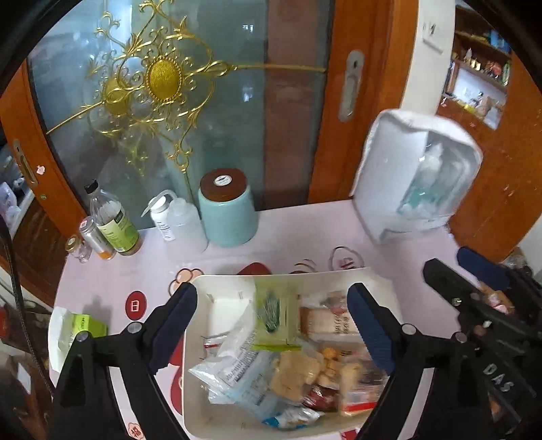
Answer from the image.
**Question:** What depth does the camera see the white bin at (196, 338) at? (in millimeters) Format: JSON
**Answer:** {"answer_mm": 267}

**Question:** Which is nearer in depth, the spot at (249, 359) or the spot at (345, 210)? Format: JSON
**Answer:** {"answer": "spot at (249, 359)"}

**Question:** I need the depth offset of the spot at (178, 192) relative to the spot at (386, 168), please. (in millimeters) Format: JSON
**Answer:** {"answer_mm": 111}

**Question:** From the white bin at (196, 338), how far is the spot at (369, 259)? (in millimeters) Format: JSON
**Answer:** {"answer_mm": 381}

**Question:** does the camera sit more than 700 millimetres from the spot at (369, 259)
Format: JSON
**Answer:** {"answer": false}

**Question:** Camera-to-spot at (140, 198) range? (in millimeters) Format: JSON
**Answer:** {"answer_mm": 440}

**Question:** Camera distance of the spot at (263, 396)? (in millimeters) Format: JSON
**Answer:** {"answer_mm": 206}

